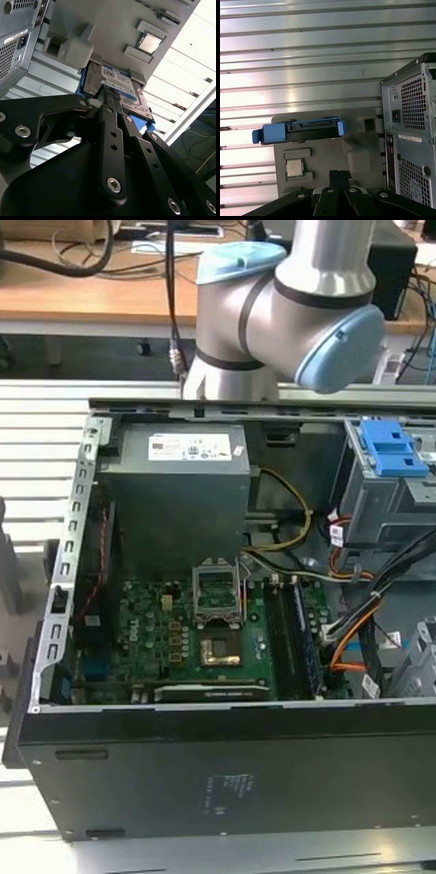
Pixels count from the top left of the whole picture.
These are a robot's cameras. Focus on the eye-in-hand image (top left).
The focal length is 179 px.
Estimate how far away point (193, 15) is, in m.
0.310
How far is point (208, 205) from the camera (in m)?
0.077
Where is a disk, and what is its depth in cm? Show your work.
Position in the image: (121, 86)
Edge pixels: (86, 74), (145, 100)
Apparent size = √((145 - 86)² + (100 - 74)²) = 64 px
True size ≈ 10.0 cm
Distance from the camera = focal length · true size / apparent size = 179 · 10.0 / 64 = 28.0 cm
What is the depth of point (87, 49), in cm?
20.5
